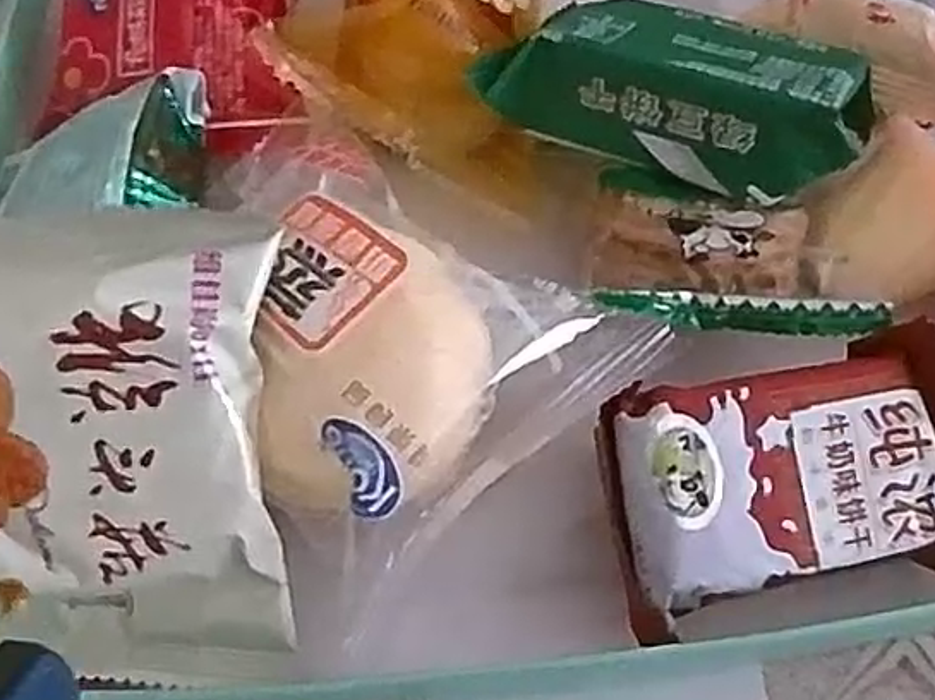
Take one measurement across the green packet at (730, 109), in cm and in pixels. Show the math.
True span: about 8.0 cm
Edge pixels: (498, 52), (865, 142)
Apparent span = sqrt((865 - 498)^2 + (142 - 52)^2) = 378 px
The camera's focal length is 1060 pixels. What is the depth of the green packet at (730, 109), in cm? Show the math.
Distance from the camera = focal length * true span / apparent span = 1060 * 8.0 / 378 = 22.4 cm
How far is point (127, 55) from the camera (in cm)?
23.6
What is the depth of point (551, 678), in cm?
18.7
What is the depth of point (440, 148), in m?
0.237
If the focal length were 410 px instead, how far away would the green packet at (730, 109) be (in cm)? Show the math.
Distance from the camera = focal length * true span / apparent span = 410 * 8.0 / 378 = 8.7 cm
